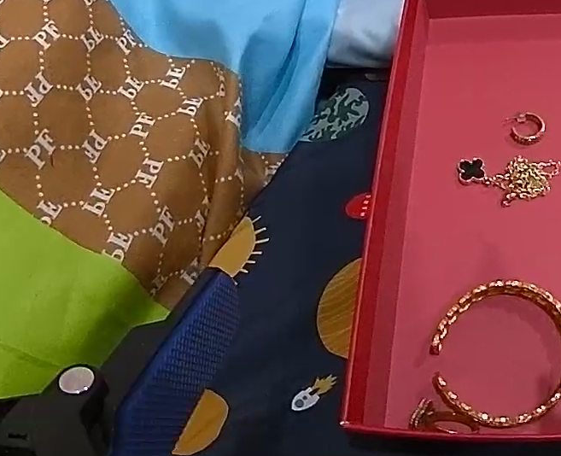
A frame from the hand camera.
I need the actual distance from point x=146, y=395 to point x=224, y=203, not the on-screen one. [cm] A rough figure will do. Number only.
20
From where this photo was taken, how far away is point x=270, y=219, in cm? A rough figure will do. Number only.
28
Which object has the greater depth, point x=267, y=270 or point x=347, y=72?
point x=347, y=72
